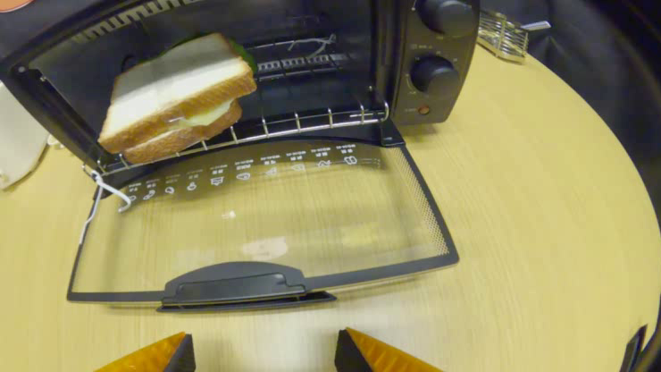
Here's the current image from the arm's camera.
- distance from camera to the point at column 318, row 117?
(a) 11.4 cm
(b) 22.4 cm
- (b)
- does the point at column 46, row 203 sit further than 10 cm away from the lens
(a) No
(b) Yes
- (b)
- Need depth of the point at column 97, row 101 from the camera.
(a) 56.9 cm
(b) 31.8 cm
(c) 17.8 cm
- (c)
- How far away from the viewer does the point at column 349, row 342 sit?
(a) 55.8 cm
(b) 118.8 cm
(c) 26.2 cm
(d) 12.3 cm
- (d)
